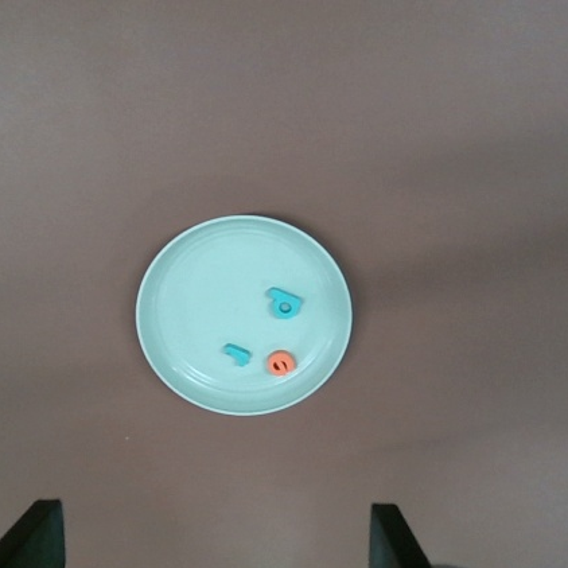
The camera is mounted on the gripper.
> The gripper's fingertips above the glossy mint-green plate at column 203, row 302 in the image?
no
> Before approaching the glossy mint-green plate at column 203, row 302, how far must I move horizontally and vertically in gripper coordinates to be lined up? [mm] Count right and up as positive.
[-36, 43]
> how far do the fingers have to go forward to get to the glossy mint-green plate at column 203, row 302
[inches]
13.3
